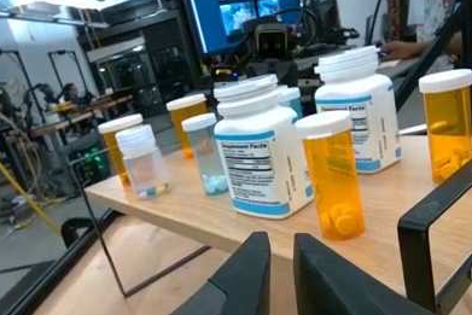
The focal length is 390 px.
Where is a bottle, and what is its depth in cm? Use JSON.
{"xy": [355, 92], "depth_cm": 26.0}
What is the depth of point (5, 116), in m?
4.129
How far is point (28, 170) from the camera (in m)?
4.738
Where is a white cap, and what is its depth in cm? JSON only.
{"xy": [438, 82], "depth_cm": 21.2}
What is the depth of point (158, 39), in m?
4.883
